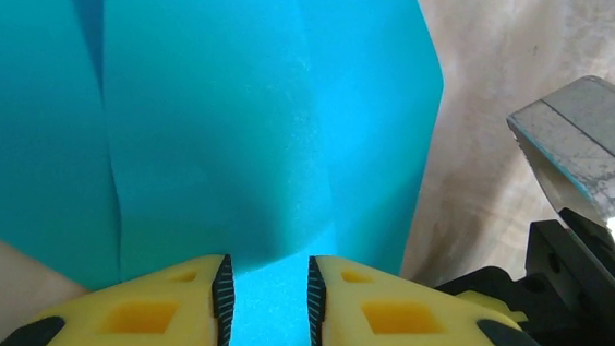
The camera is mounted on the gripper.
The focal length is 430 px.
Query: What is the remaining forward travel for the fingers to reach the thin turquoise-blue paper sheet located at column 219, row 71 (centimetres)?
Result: 0.7 centimetres
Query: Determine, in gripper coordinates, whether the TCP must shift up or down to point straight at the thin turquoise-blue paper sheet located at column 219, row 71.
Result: up
